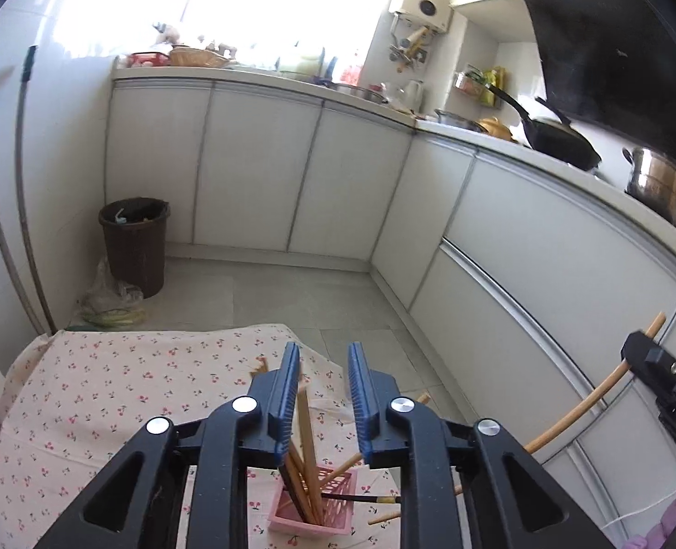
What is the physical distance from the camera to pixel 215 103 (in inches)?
30.93

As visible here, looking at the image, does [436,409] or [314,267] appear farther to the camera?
[314,267]

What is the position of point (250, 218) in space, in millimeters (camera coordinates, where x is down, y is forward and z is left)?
(-222, 1072, 344)

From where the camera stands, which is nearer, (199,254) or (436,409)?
(436,409)

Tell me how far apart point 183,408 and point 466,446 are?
392 mm

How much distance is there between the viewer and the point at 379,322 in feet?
3.651

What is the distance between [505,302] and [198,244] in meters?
1.106

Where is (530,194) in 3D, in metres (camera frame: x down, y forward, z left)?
(-0.206, 0.588, -0.495)

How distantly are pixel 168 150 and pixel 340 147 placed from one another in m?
0.649

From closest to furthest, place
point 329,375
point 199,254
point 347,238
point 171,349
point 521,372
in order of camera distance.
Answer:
point 171,349 → point 329,375 → point 521,372 → point 199,254 → point 347,238

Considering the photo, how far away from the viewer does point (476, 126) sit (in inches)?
37.50

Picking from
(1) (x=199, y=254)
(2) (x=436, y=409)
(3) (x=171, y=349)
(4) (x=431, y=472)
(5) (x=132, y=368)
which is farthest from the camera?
(1) (x=199, y=254)

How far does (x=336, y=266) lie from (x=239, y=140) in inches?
28.12

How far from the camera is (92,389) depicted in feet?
0.920

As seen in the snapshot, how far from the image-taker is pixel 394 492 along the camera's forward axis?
30.9 cm

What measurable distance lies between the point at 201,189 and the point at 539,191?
1085 millimetres

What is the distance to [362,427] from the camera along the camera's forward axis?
7.9 centimetres

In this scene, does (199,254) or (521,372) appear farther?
(199,254)

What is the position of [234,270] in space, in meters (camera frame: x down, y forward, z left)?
(-0.017, 1.140, 0.431)

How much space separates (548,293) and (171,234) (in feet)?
4.142

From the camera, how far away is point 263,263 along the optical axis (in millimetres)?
1224

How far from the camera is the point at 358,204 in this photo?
46.44 inches

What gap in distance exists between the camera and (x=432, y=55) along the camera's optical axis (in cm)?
127.5
